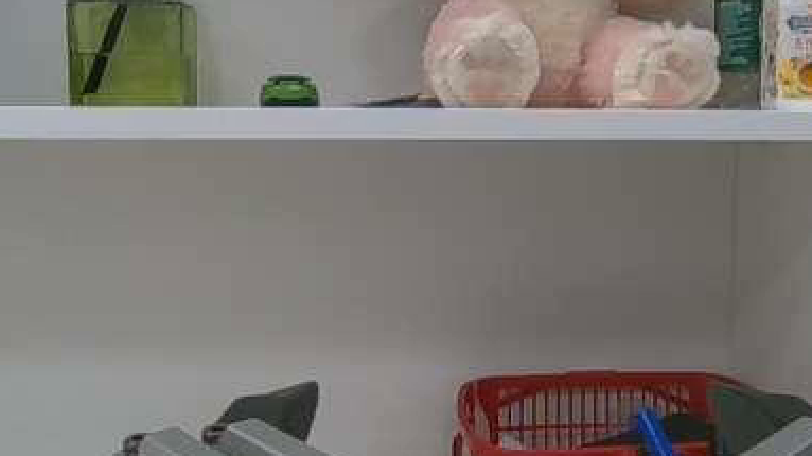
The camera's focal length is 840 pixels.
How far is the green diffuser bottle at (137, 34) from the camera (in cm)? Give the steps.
Actual size ≈ 9.7 cm
Edge pixels: (68, 34), (196, 34)
Size in pixels = 196 − 68 = 128 px
Distance = focal length × actual size / size in pixels = 840 × 9.7 / 128 = 63.7 cm
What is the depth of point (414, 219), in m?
0.729
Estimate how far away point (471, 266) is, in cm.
73.7
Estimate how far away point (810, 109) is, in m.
0.545
